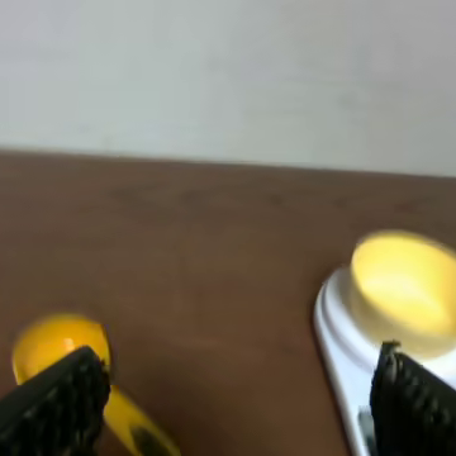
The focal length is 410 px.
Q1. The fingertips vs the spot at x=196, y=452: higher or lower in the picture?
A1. Higher

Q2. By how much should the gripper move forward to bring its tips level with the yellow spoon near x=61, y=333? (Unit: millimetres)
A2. 174 mm

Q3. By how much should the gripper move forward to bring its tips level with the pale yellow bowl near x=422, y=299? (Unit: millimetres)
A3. 250 mm

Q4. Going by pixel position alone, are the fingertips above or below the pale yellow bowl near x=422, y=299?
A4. Below

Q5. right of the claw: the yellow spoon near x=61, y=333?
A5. Nope

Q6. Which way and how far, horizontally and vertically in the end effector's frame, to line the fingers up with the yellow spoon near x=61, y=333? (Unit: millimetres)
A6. Left 139 mm; down 138 mm

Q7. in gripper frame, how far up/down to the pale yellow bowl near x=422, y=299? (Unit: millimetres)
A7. Down 160 mm

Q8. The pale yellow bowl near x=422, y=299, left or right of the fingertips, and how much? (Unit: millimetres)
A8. Right 170 mm

